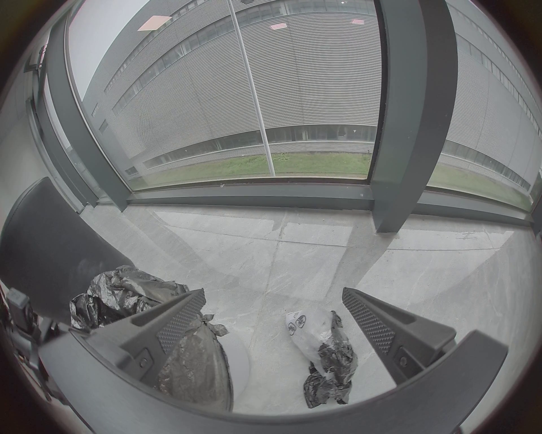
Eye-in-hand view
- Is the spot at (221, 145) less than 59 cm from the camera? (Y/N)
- Y.
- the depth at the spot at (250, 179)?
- 52.4 cm.
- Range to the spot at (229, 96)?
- 32.5 cm.
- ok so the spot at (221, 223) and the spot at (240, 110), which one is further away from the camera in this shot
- The spot at (221, 223).
